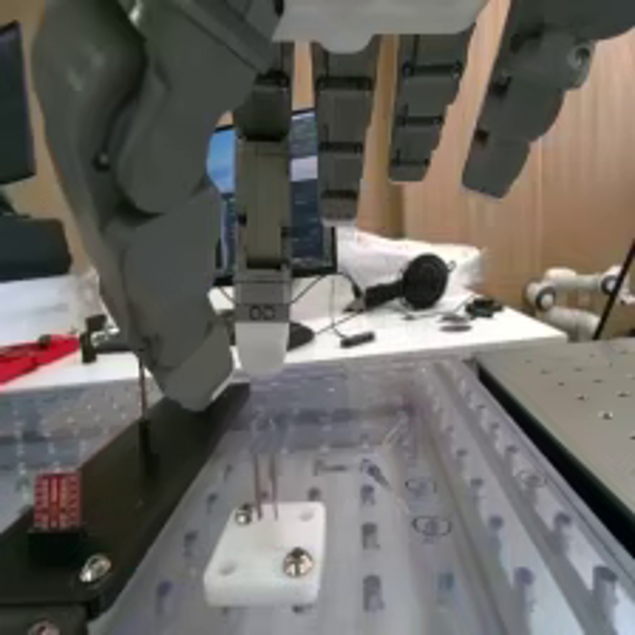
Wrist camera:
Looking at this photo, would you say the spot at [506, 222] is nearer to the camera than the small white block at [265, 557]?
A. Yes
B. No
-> B.
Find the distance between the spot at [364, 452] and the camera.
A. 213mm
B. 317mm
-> A.
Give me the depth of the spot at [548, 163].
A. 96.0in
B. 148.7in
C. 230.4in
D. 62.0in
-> A.
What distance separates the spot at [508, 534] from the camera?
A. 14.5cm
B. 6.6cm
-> A.
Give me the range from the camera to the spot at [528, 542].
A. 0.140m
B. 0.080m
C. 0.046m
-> A.
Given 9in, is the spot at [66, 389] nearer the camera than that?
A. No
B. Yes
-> A.
